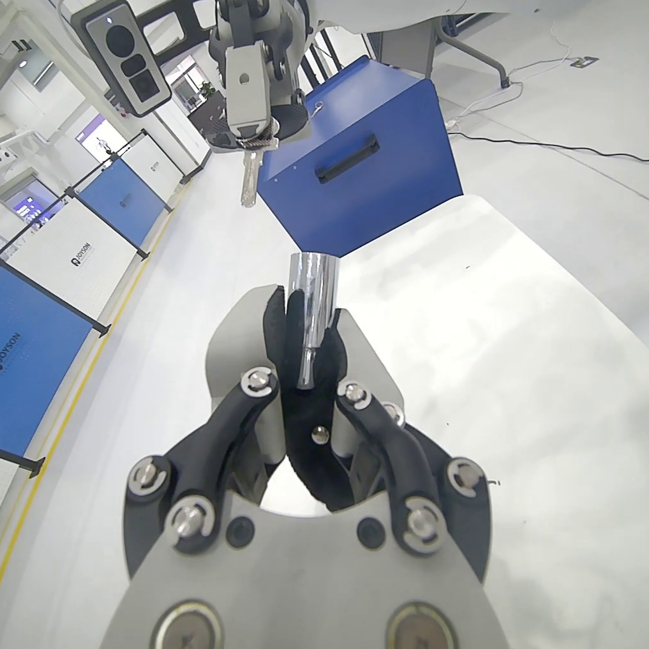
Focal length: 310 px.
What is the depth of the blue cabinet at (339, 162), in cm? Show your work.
Real span ≈ 40.3 cm
Edge pixels: (265, 201), (439, 111)
Span in the image = sqrt((439 - 265)^2 + (201 - 111)^2) = 196 px
Distance from the camera = focal length * real span / span in the image = 310 * 40.3 / 196 = 63.7 cm
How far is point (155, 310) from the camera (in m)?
2.85
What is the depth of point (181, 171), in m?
5.99
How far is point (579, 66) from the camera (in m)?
1.68
